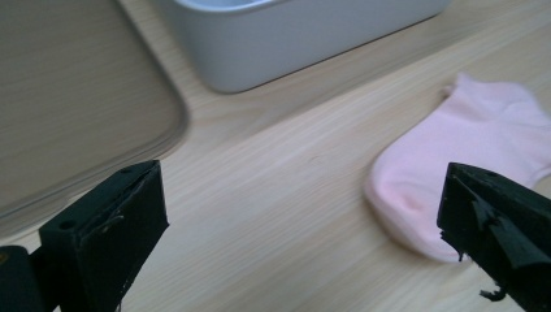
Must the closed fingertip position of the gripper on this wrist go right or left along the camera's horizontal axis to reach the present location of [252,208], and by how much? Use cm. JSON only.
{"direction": "left", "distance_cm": 2.4}

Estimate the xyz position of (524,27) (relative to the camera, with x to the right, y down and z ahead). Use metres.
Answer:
(0.277, -0.143, 0.312)

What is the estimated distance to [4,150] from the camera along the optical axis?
0.643 ft

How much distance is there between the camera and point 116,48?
0.257m

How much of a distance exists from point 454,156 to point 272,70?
156mm

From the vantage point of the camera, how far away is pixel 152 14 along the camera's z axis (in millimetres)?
287

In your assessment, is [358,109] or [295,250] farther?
[358,109]

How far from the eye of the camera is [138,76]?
240mm

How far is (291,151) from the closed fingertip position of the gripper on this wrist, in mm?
95

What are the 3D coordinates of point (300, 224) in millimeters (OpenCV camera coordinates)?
(16, 43, 179)

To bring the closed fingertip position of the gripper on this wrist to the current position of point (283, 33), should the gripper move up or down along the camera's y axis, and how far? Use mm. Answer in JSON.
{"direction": "up", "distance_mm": 96}

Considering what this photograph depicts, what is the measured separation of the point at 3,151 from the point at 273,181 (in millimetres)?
189

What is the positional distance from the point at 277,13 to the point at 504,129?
0.676 ft

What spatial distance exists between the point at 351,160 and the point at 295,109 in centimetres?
6.1

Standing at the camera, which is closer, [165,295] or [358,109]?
[165,295]

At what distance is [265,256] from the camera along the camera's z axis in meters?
0.168

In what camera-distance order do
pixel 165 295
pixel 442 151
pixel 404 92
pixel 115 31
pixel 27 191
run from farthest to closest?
pixel 115 31, pixel 404 92, pixel 442 151, pixel 27 191, pixel 165 295

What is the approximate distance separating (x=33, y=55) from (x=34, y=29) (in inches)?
1.50

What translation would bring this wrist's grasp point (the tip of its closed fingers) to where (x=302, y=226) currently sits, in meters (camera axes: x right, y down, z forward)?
(0.007, 0.037, 0.065)

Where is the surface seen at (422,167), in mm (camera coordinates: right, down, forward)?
(109, 8, 207)

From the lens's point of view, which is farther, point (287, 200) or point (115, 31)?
point (115, 31)

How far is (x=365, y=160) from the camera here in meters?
0.207

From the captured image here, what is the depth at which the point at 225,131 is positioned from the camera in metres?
0.215

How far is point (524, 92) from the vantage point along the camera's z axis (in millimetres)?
255

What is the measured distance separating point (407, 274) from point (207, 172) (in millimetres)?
142

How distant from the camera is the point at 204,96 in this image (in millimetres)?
233

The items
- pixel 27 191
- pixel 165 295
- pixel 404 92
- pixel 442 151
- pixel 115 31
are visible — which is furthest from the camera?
pixel 115 31
